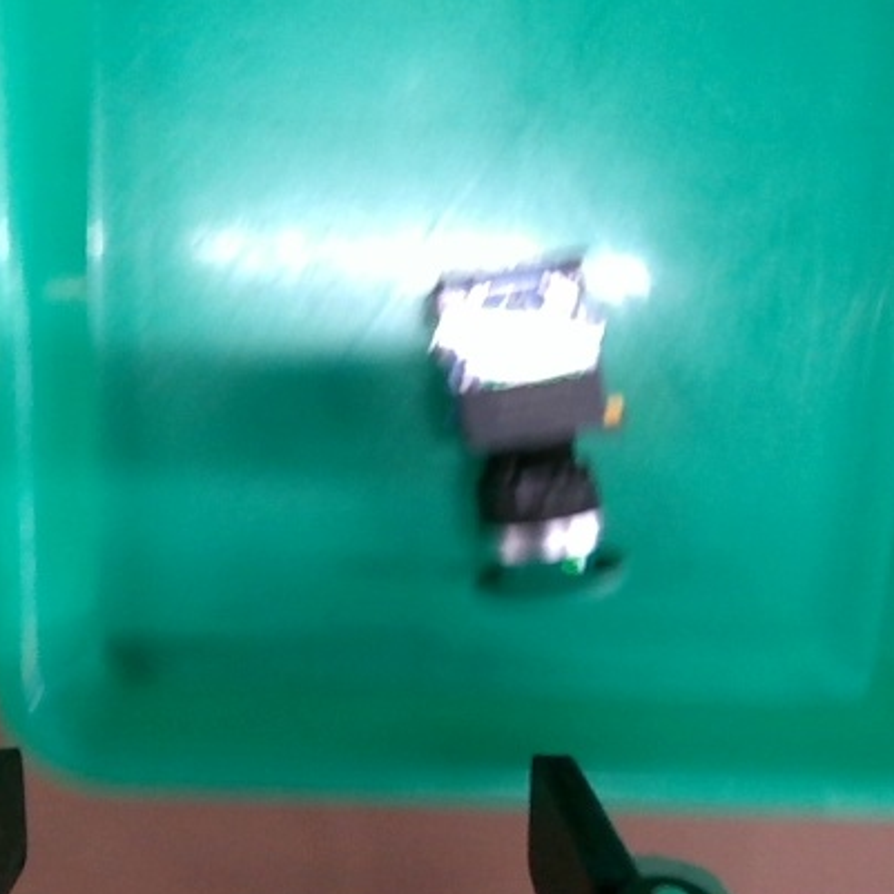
* **the green button @ (529, 435) left-right relation to gripper:** Right.
* **the green button @ (529, 435) forward offset from the gripper tips along the gripper's axis:** 4.1 centimetres.
* **TCP vertical move in camera frame for the green button @ (529, 435):** Up.
